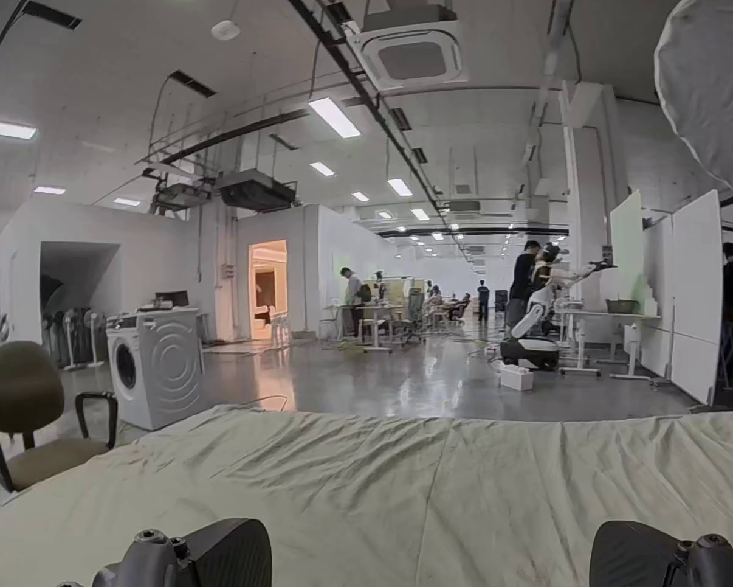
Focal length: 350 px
Query: Is point column 180, row 309 nearer than 3.8 m to the camera or not? Return a boolean.
Result: true
Query: How much distance lies between point column 409, row 297 and point column 335, row 528, point to point? Measure in metres.
Result: 6.07 m
Query: Is the camera closer to point column 335, row 528 than to point column 409, row 297? Return a boolean.
Result: true
Query: i need the depth for point column 489, row 75
Measure in metres.
Result: The depth is 5.27 m.
Query: depth of point column 501, row 61
Measure in metres.
Result: About 4.78 m.
Query: Judge whether point column 458, row 328 lies more than 13 m away from the camera. Return a boolean.
Result: false
